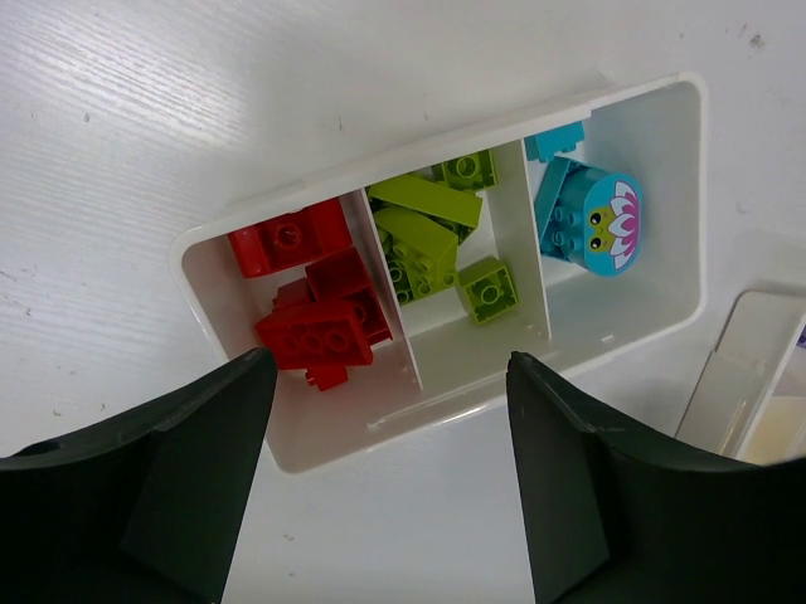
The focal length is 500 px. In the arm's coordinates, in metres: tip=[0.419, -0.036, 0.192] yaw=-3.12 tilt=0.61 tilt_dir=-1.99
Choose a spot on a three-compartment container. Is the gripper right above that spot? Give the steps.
Three-compartment container: at (441, 370)
Going straight down, the gripper lands at: (324, 260)
Error right in the image ≈ 0.067 m
Error up in the image ≈ -0.072 m
Image right, in the arm's axes = (cos(yaw), sin(yaw)) = (cos(-3.12), sin(-3.12)) = (-1.000, -0.022)
Image up, in the arm's axes = (-sin(yaw), cos(yaw)) = (0.022, -1.000)
Move = error right * image right + error up * image up = 0.067 * (-1.000, -0.022) + (-0.072) * (0.022, -1.000) = (-0.069, 0.071) m
Target = tip + move = (0.419, -0.036) + (-0.069, 0.071) = (0.350, 0.035) m
Distance to move = sqrt((-0.069)^2 + 0.071^2) = 0.099 m
Lined up (within 0.02 m)? 0.099 >= 0.02, so no
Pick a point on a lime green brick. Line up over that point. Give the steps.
Lime green brick: at (485, 282)
Going straight down, the gripper lands at: (324, 260)
Error right in the image ≈ 0.106 m
Error up in the image ≈ -0.027 m
Image right, in the arm's axes = (cos(yaw), sin(yaw)) = (cos(-3.12), sin(-3.12)) = (-1.000, -0.022)
Image up, in the arm's axes = (-sin(yaw), cos(yaw)) = (0.022, -1.000)
Move = error right * image right + error up * image up = 0.106 * (-1.000, -0.022) + (-0.027) * (0.022, -1.000) = (-0.107, 0.025) m
Target = tip + move = (0.419, -0.036) + (-0.107, 0.025) = (0.312, -0.011) m
Distance to move = sqrt((-0.107)^2 + 0.025^2) = 0.110 m
Lined up already (within 0.02 m)? 0.110 >= 0.02, so no
